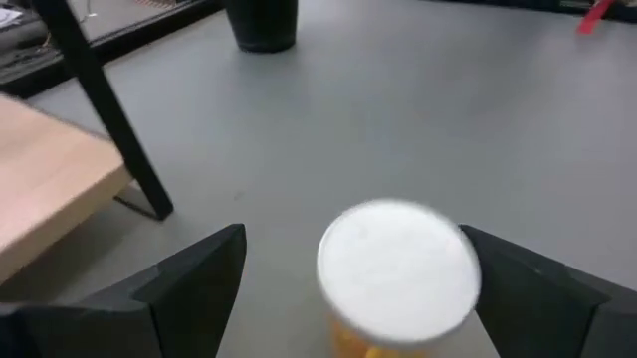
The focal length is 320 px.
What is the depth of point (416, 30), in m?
0.363
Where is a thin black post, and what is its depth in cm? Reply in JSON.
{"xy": [103, 105], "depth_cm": 13.0}
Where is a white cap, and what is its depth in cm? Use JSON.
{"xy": [399, 268], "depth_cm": 8.4}
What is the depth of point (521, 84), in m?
0.280
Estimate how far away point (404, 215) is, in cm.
9.8
